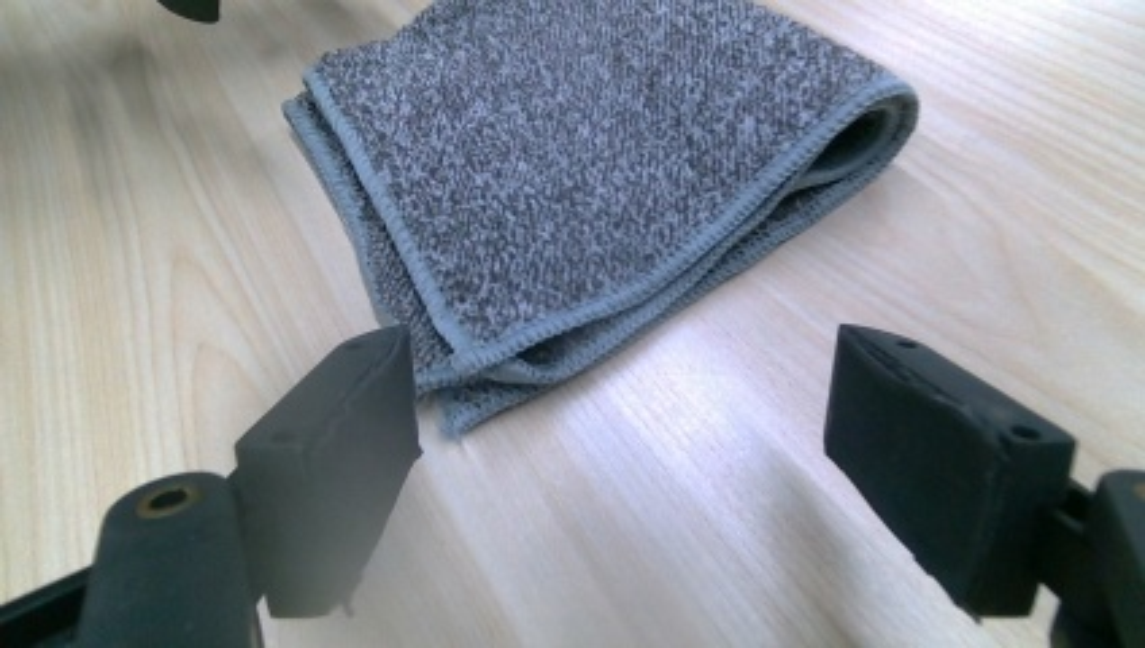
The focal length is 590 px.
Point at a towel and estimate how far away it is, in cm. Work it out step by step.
Position in the image: (571, 152)
Opposite edges: (360, 260), (814, 33)
Apparent size = √((814 − 360)² + (260 − 33)²) = 508 px
Physical size ≈ 14.2 cm
Distance = focal length × physical size / apparent size = 590 × 14.2 / 508 = 16.5 cm
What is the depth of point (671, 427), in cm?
13.4
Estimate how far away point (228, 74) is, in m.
0.246
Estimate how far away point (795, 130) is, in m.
0.145
